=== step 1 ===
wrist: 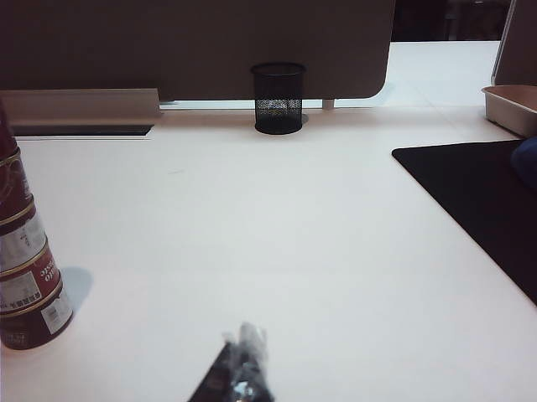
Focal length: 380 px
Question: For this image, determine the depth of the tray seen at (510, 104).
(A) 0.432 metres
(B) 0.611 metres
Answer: B

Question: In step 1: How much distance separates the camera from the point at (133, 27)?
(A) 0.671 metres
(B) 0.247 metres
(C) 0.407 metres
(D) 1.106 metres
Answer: A

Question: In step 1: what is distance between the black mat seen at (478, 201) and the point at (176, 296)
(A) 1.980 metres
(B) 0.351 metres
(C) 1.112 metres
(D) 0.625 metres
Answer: B

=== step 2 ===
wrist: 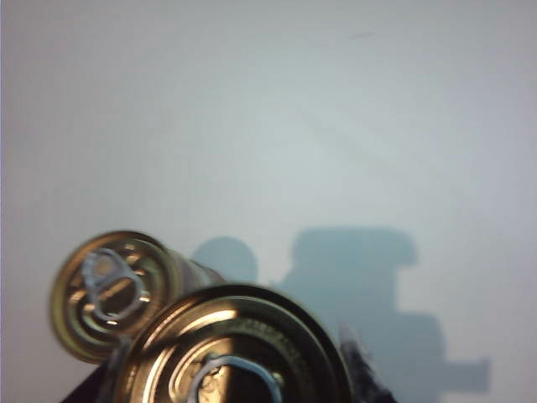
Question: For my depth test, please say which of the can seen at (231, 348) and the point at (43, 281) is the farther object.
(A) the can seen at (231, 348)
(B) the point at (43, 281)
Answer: B

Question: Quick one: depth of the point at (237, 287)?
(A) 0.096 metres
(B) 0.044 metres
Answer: A

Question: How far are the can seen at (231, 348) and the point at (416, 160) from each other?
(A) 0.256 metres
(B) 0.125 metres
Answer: A

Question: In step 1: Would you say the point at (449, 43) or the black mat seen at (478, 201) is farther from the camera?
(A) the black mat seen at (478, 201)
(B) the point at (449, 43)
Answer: B

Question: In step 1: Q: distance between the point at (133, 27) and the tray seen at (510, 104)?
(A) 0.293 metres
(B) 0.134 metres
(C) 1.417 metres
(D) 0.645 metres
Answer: D

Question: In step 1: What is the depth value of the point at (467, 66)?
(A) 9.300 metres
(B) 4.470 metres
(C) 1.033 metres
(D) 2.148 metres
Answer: C

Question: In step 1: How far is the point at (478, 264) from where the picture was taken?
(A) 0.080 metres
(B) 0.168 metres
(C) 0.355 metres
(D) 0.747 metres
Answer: C

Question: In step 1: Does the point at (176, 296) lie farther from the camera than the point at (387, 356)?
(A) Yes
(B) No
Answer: A

